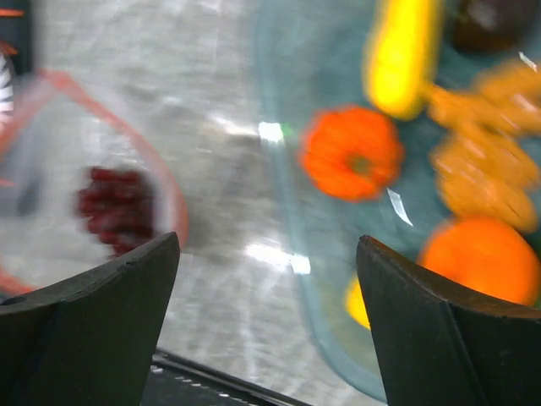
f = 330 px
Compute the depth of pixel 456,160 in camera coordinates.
26.6 cm.

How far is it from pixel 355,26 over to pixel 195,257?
30.0 cm.

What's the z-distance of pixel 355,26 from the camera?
31.6 cm.

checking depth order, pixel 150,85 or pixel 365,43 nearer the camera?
Pixel 365,43.

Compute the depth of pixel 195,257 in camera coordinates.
39.4 cm.

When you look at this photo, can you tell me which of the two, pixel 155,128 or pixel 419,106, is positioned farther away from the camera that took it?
Pixel 155,128.

